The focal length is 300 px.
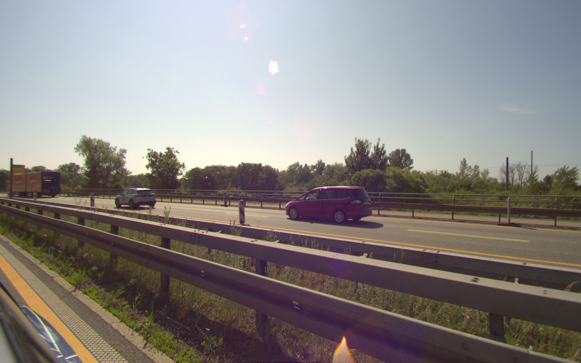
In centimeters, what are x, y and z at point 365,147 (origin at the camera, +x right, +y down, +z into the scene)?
(726, -288, 2741)

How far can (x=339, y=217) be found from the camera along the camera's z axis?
1434 cm

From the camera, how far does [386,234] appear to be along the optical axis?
37.4 ft

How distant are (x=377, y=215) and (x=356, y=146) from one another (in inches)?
622

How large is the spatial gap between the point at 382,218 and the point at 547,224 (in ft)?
24.1

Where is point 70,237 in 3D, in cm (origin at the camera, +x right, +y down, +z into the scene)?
(-603, 154, 846)

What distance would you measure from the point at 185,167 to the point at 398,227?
140 feet

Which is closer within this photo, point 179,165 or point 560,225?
point 560,225

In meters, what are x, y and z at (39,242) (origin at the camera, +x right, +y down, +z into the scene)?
(-6.42, 1.57, 7.87)

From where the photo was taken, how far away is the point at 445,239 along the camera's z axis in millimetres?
10359

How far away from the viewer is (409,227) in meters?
13.0

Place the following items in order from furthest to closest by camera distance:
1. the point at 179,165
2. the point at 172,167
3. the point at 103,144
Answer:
the point at 103,144 → the point at 179,165 → the point at 172,167

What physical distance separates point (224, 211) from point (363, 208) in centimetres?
1140

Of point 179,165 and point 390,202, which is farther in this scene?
point 179,165

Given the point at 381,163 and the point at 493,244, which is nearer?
the point at 493,244

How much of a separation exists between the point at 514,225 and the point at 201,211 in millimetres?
18545

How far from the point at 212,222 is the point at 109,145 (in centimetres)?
6085

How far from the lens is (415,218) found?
16180 mm

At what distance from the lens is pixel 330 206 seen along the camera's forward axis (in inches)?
576

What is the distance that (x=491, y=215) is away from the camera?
678 inches

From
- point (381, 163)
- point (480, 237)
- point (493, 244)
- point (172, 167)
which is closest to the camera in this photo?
point (493, 244)

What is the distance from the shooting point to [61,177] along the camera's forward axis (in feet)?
162

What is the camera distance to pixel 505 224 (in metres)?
13.3
